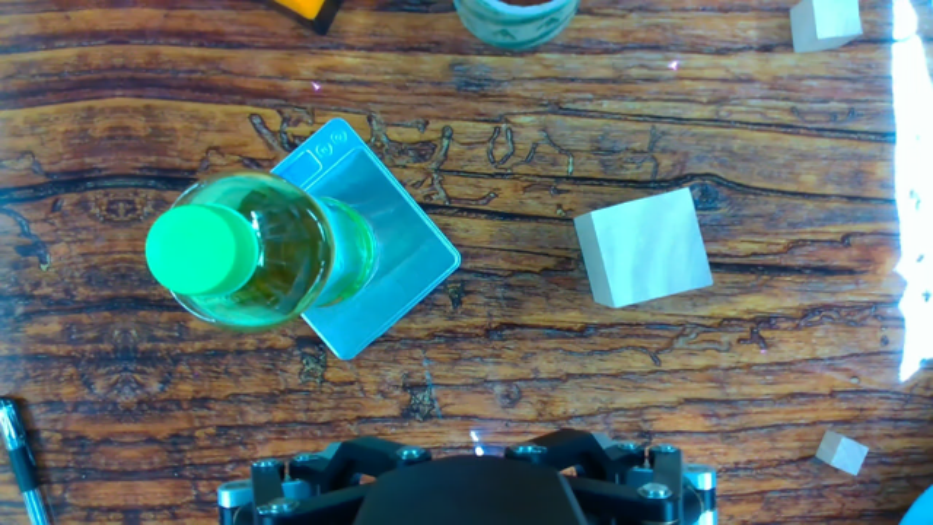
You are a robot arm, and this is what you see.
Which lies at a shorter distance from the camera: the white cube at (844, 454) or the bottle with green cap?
The bottle with green cap.
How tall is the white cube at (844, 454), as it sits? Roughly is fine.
It stands 2 centimeters high.
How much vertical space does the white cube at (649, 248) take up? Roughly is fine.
Its top is 6 centimeters up.
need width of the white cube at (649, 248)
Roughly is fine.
About 7 centimeters, judging by the image.
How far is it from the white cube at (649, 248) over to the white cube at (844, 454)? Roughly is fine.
Straight line: 20 centimeters.
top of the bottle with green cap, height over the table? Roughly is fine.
It reaches 23 centimeters.
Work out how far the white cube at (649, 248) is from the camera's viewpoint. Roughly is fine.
Approximately 38 centimeters.
